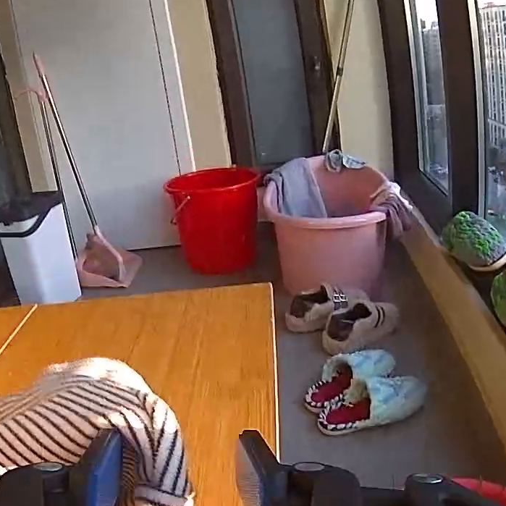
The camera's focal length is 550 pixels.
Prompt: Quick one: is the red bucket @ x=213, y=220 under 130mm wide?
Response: no

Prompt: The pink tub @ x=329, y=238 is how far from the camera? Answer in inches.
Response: I'd say 58.5in.

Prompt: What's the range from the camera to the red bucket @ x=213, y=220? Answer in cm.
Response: Around 179.1cm.

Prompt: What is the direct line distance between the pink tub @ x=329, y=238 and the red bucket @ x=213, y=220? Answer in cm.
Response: That's roughly 44.5cm.

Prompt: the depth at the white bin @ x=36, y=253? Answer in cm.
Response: Its depth is about 169.1cm.

